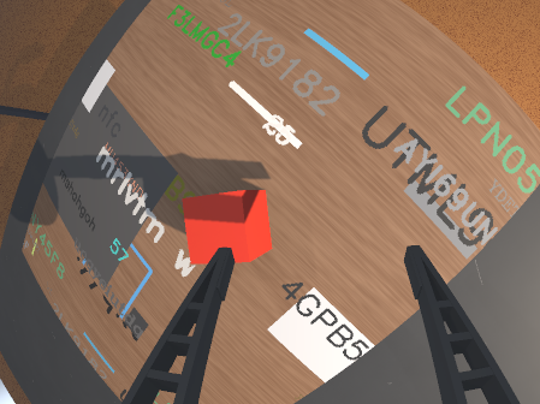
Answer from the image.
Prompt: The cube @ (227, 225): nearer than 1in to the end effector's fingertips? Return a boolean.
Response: false

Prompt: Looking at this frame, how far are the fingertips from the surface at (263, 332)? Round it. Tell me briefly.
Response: The surface at (263, 332) is 4in away.

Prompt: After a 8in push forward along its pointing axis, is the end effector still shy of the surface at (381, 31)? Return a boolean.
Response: false

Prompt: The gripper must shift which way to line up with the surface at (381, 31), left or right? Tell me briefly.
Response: Right!

